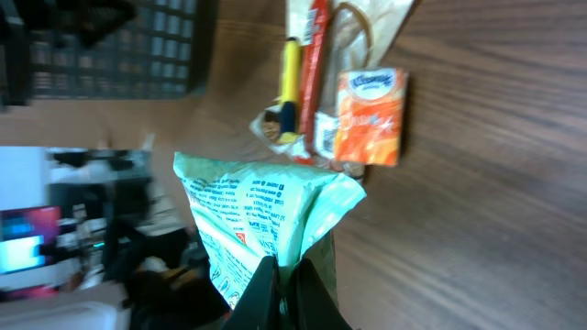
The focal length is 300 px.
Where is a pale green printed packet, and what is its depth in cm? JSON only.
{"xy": [268, 206], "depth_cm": 10.1}
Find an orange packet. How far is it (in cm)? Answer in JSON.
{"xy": [371, 87], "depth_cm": 22.8}
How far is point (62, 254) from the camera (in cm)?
246.6
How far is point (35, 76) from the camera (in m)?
0.371
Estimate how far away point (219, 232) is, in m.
0.125
